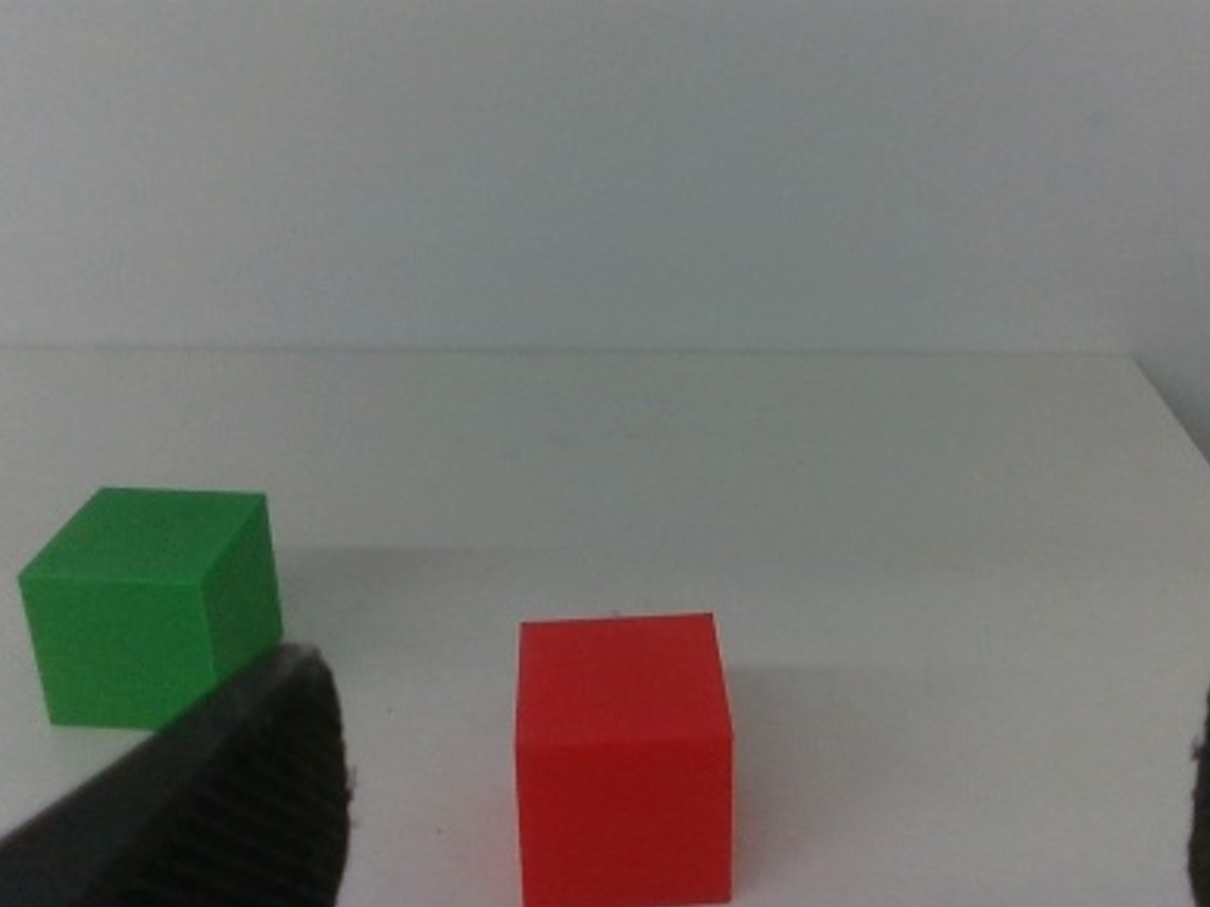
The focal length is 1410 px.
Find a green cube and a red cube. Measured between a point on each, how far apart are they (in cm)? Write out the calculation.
Green cube: at (148, 605), depth ≈ 38.1 cm
Red cube: at (626, 758), depth ≈ 31.3 cm
Gap in the image plane ≈ 13.3 cm
Depth gap = 38.1 − 31.3 = 6.8 cm
Total distance = √(gap in the image plane² + depth gap²) = √(13.3² + 6.8²) = 14.9 cm
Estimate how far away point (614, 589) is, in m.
0.470
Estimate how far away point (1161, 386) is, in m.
0.670
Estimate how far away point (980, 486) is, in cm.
54.2
